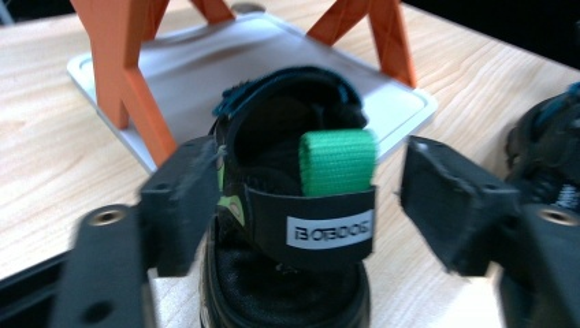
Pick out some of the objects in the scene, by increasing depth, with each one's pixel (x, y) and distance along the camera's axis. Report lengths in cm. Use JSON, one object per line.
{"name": "orange plastic stand", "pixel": [116, 30], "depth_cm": 12.5}
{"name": "white tray", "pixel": [186, 73], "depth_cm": 27.6}

